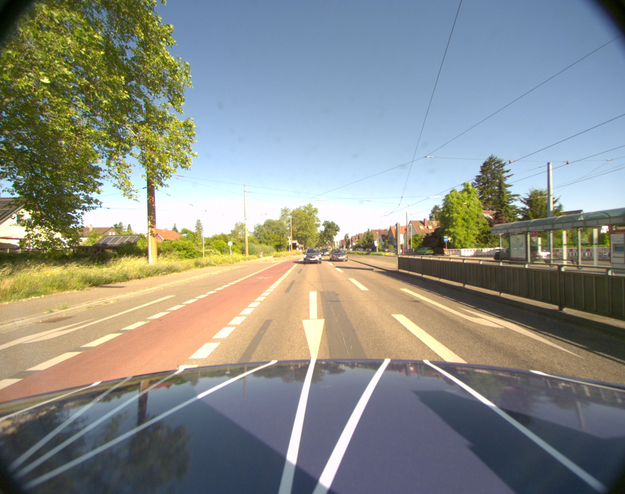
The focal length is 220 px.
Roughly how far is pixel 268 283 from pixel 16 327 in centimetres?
735

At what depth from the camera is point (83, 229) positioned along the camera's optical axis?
10632 mm

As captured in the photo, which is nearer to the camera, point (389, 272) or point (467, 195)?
point (389, 272)

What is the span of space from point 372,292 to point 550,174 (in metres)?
30.0

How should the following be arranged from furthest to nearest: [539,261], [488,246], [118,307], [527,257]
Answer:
[488,246] > [539,261] > [527,257] > [118,307]

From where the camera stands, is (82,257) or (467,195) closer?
(82,257)

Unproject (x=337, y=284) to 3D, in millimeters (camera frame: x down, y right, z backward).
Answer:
(1575, 1074, -9819)

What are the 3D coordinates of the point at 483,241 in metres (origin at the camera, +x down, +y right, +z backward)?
(-1.44, 29.53, -38.27)

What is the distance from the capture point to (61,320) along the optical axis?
18.8ft

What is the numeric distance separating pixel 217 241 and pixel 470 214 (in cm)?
4167

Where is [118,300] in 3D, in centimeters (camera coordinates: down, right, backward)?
(176, -673, -757)

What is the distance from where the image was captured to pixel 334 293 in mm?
7911

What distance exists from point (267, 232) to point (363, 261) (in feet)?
129

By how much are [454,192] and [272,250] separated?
37.1 metres

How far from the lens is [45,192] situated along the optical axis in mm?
10087

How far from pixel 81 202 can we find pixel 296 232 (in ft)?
223

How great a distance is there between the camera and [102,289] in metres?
9.14

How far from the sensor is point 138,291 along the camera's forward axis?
352 inches

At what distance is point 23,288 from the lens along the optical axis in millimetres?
7289

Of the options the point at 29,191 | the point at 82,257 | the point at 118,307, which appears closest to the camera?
the point at 118,307

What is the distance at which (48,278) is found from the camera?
27.5ft

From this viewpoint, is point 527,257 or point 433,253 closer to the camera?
point 527,257

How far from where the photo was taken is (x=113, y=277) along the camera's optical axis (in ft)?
32.5
